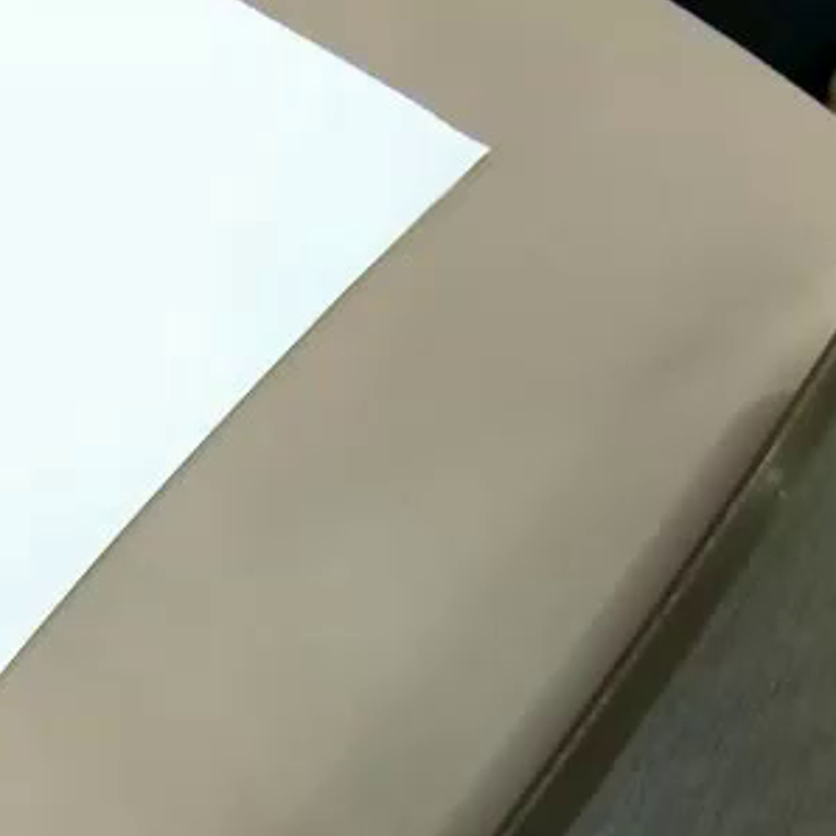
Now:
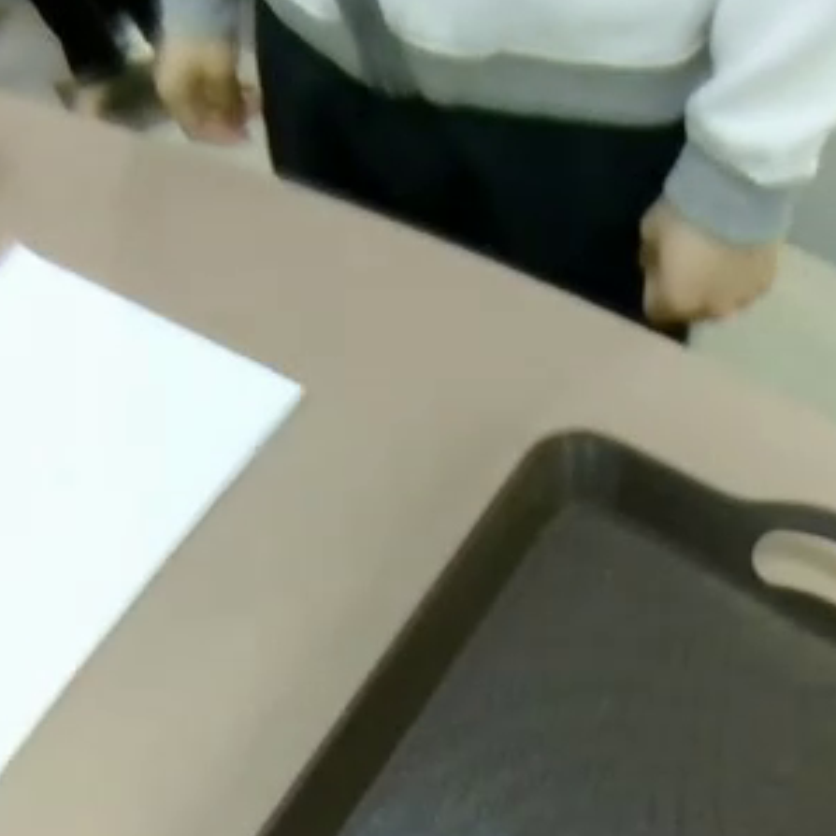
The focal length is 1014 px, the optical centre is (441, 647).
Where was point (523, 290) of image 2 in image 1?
[775, 91]
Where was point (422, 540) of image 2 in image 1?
[664, 414]
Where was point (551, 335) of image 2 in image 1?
[814, 160]
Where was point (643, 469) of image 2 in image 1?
out of view
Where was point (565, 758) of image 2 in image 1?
out of view
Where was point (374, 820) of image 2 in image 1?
out of view
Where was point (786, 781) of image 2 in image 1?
out of view
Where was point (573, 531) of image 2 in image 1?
out of view
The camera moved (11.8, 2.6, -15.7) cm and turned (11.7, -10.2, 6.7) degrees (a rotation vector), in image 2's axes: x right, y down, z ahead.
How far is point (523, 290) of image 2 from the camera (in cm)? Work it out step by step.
In image 1: (775, 91)
Lens distortion: too large to triangulate
Estimated depth ~ 48.5 cm
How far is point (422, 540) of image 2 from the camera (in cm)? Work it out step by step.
In image 1: (664, 414)
Lens distortion: too large to triangulate
Estimated depth ~ 43.3 cm
